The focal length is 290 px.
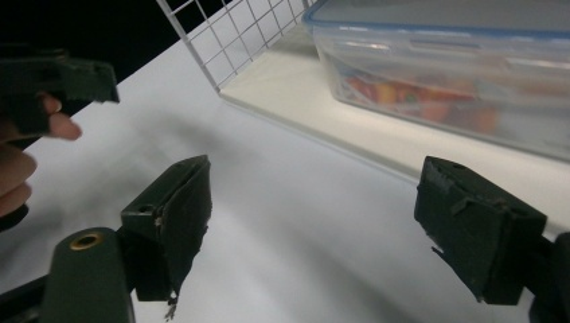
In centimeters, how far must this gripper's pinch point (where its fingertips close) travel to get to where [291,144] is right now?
12.9

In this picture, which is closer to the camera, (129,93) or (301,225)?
(301,225)

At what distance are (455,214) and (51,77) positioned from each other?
225mm

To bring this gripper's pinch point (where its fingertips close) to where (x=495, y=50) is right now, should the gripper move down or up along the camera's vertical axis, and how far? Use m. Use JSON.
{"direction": "up", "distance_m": 0.052}

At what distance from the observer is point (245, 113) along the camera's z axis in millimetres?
289

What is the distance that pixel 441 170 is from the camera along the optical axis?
3.37 inches

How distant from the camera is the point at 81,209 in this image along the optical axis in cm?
27.6

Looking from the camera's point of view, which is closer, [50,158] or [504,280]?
[504,280]

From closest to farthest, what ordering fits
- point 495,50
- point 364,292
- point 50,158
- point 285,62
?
point 495,50, point 364,292, point 285,62, point 50,158

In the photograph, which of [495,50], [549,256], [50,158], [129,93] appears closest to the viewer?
[549,256]

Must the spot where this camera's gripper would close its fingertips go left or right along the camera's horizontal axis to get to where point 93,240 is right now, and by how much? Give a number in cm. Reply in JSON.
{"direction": "left", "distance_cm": 5.1}

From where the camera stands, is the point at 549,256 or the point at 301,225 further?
the point at 301,225

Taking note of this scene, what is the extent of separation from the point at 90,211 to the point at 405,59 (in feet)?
0.941

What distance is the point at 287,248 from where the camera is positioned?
181mm

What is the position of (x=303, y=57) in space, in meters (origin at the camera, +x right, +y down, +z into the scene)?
(0.019, -0.104, 0.292)

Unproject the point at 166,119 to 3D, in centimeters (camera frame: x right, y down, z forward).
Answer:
(-13.6, -4.8, 33.4)

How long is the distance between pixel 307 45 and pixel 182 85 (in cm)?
17.2

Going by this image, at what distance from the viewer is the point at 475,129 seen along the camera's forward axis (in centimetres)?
16.4

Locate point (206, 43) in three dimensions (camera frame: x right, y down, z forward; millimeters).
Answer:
(-118, -177, 440)

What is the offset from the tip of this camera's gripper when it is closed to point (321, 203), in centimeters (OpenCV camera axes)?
(1.6, 2.2, 8.1)

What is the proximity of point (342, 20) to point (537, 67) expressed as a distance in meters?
0.097

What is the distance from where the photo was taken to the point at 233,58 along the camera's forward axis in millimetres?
375

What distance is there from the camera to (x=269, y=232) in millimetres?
193

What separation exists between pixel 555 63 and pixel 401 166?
8.7 cm

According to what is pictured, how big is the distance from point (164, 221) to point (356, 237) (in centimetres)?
12.9

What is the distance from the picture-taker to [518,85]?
0.413 ft

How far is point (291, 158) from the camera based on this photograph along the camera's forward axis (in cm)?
23.0
